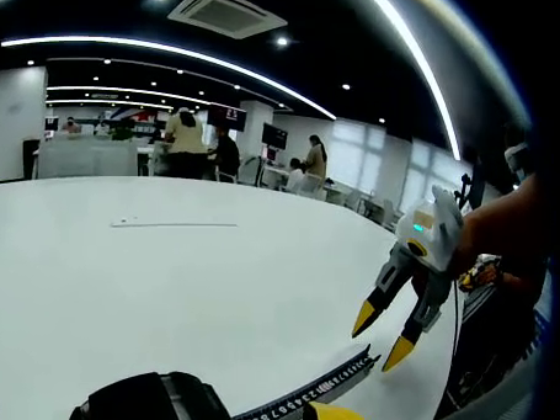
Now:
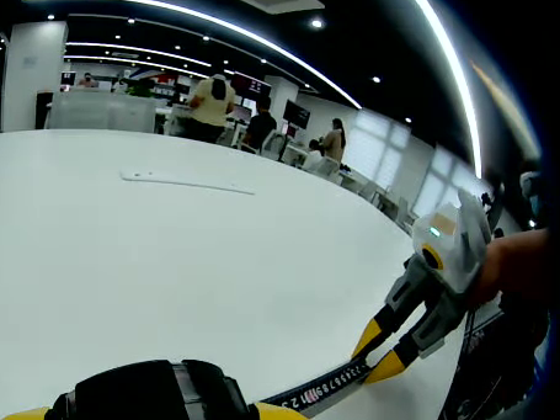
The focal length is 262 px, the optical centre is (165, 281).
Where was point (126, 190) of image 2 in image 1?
[116, 236]
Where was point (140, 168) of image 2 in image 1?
[127, 213]
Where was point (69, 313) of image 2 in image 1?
[75, 353]
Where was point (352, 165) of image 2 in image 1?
[335, 177]
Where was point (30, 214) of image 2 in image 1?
[30, 267]
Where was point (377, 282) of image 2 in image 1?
[364, 290]
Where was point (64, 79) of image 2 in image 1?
[48, 125]
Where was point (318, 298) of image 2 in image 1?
[304, 315]
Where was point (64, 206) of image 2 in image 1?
[61, 256]
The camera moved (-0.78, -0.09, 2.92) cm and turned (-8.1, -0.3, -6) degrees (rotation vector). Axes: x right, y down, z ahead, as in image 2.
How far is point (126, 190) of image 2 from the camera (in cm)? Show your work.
Match in image 1: (116, 236)
Lens distortion: small
Without the rotation = (116, 236) rotated by (8.1, 0.3, 6) degrees = (123, 192)
Parallax in x = 123 − 126 = -3 px, too small to triangulate
Depth by eye ≈ 41.6 cm
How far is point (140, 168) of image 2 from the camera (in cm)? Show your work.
Match in image 1: (127, 213)
Lens distortion: too large to triangulate
Depth by eye ≈ 53.1 cm
